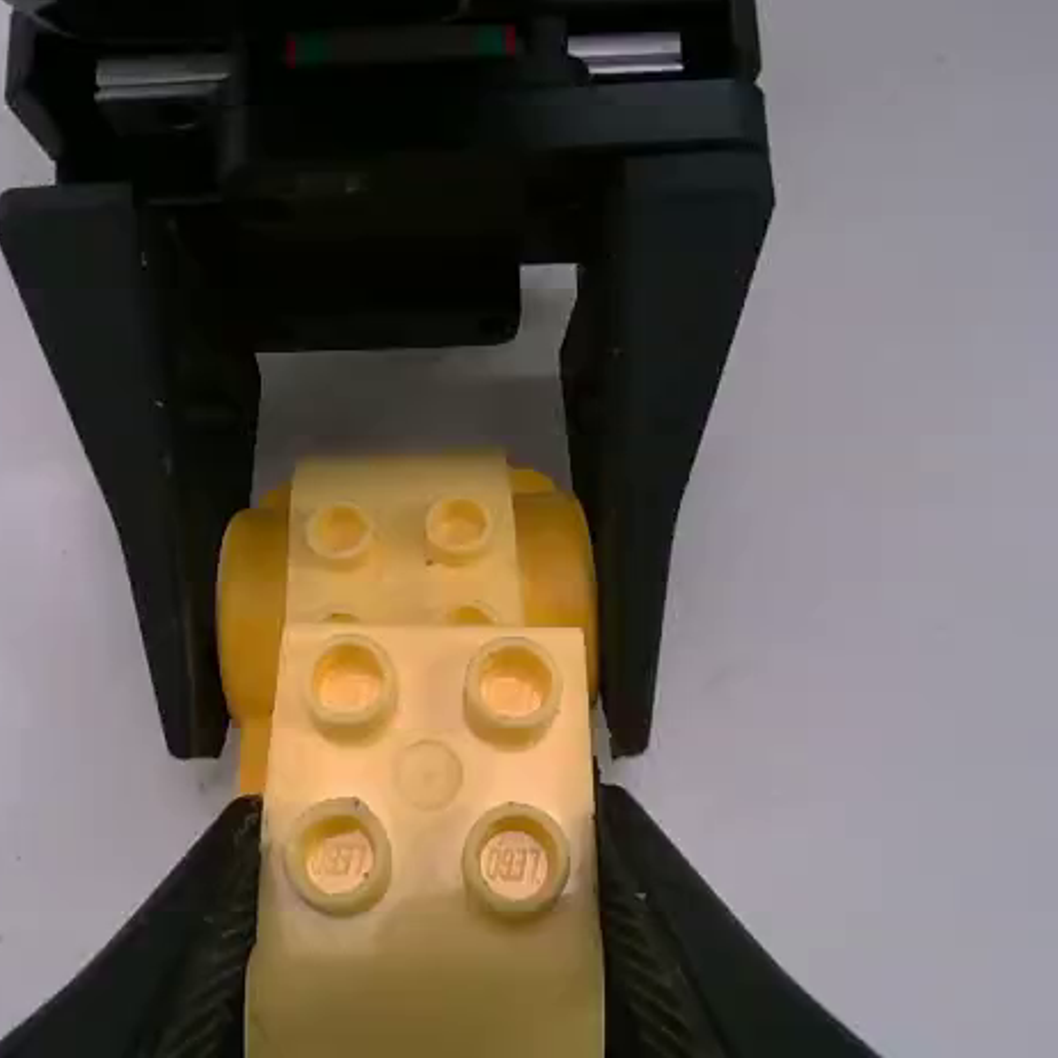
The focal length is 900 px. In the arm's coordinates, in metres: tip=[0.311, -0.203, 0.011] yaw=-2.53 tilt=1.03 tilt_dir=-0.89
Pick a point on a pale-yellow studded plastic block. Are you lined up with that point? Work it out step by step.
Pale-yellow studded plastic block: pixel (429, 914)
Spot straight below the gripper: (429, 841)
Offset right in the image ≈ 0.001 m
Offset up in the image ≈ -0.009 m
Image right, in the arm's axes = (cos(yaw), sin(yaw)) = (cos(-2.53), sin(-2.53)) = (-0.819, -0.574)
Image up, in the arm's axes = (-sin(yaw), cos(yaw)) = (0.574, -0.819)
Move = offset right · image right + offset up · image up = 0.001 · (-0.819, -0.574) + (-0.009) · (0.574, -0.819) = (-0.006, 0.007) m
New position = tip + move = (0.311, -0.203) + (-0.006, 0.007) = (0.305, -0.196) m
Distance to move = √((-0.006)² + 0.007²) = 0.009 m
Lined up (within 0.02 m)? 0.009 < 0.02, so yes
